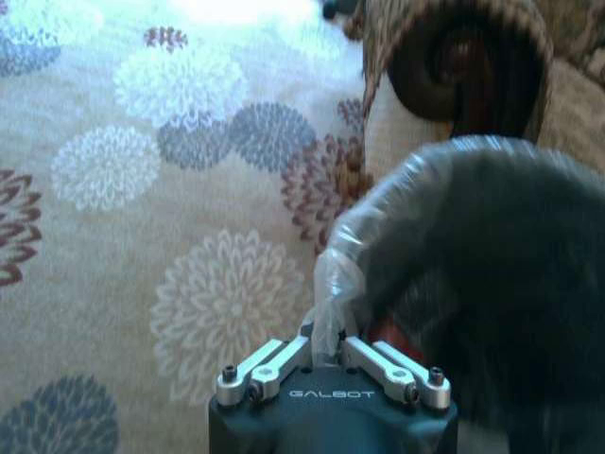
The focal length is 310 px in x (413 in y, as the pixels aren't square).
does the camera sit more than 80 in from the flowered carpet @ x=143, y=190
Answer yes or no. No.
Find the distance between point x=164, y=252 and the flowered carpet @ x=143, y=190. 8.4 in.
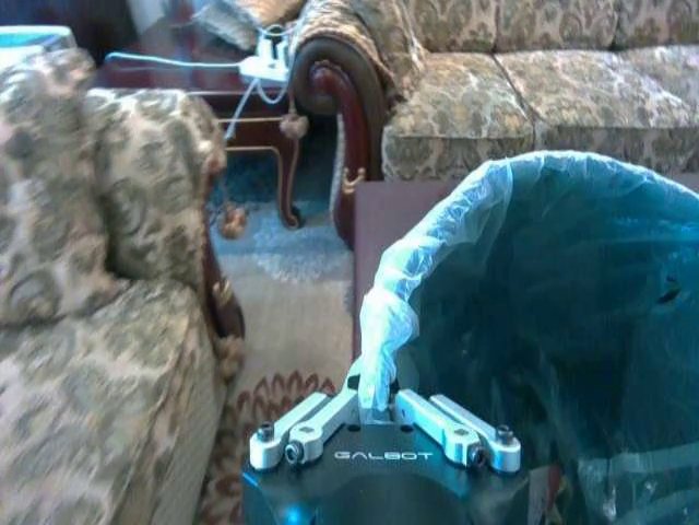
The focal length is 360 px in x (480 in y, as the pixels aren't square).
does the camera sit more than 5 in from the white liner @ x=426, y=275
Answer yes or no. Yes.
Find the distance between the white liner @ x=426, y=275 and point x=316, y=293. 47.0 in.
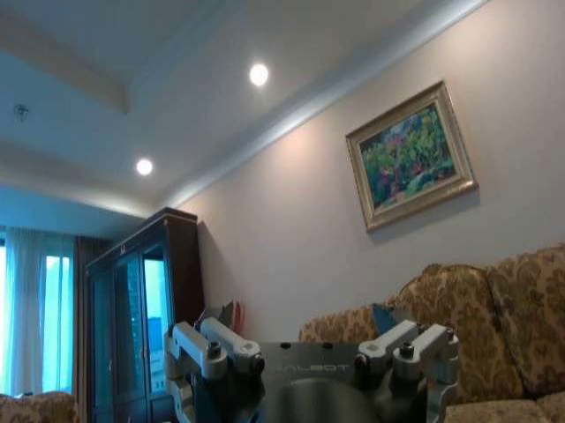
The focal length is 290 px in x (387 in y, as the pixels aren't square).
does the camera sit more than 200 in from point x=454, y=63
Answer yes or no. No.
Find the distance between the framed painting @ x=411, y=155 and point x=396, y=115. 11.0 in.
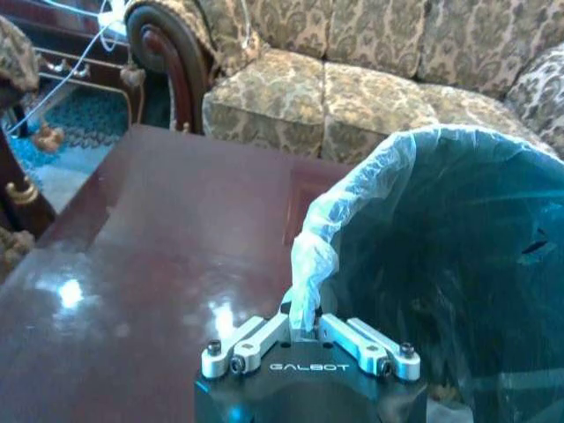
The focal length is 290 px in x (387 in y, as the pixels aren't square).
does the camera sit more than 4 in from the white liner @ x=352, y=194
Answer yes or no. Yes.
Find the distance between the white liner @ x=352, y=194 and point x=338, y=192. 0.4 in.
